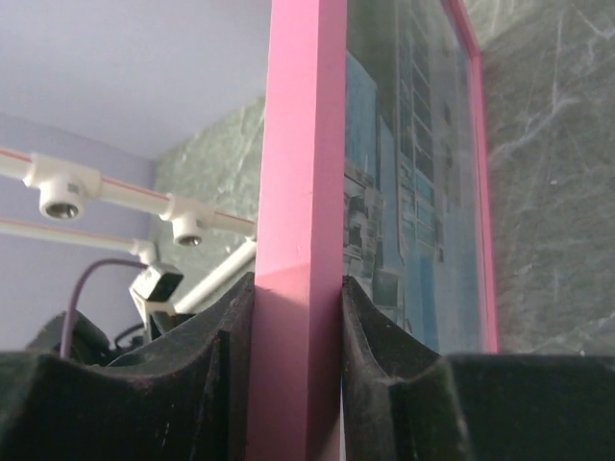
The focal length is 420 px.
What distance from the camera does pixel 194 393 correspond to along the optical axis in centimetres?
7.4

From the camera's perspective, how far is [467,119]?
38.1cm

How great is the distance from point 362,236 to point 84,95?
79.0cm

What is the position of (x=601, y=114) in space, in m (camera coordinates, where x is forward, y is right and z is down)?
(0.350, 0.253, -0.100)

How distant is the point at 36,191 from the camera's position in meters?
0.846

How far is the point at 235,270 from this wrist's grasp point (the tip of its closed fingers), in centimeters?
53.9

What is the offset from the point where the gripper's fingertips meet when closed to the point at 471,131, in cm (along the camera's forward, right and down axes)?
(24.0, 15.7, -11.2)

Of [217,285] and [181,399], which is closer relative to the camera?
[181,399]

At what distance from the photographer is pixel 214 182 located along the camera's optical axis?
31.56 inches

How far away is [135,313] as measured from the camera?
0.946 m

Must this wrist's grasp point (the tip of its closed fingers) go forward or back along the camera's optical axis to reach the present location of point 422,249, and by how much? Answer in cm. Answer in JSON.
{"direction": "forward", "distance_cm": 8.7}

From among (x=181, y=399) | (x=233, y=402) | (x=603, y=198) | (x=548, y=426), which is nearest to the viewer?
(x=548, y=426)

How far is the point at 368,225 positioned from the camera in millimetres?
176

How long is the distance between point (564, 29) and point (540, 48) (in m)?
0.024

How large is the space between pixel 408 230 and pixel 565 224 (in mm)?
216

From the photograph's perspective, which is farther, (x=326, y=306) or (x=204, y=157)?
(x=204, y=157)

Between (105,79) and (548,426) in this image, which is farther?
(105,79)

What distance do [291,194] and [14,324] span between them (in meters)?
0.872

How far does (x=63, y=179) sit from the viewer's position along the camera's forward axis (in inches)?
16.00

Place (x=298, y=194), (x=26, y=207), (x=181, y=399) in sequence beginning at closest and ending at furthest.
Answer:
(x=181, y=399), (x=298, y=194), (x=26, y=207)

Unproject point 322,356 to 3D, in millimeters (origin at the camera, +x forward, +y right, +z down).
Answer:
(118, 4, 36)

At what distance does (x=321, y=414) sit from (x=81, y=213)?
38.6 centimetres

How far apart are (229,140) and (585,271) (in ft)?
2.046

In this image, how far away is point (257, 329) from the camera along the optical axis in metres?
0.122

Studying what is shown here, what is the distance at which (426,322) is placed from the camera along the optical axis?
0.228 meters

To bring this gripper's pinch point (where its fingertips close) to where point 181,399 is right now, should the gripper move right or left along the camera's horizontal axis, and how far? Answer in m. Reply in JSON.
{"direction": "left", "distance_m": 0.018}

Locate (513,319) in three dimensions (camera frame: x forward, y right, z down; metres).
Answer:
(0.375, 0.188, 0.081)
